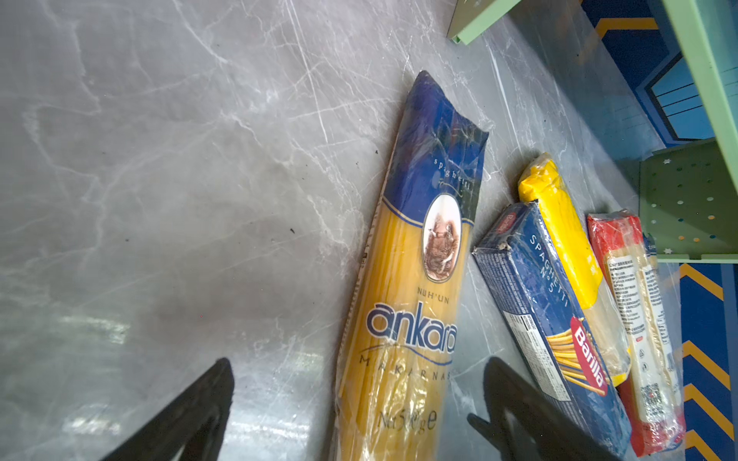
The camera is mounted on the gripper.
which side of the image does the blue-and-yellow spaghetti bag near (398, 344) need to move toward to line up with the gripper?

left

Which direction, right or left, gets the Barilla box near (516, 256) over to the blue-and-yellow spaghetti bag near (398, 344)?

left

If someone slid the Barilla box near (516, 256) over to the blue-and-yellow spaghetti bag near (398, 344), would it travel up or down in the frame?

down

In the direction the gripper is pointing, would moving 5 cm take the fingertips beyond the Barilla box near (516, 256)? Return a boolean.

False

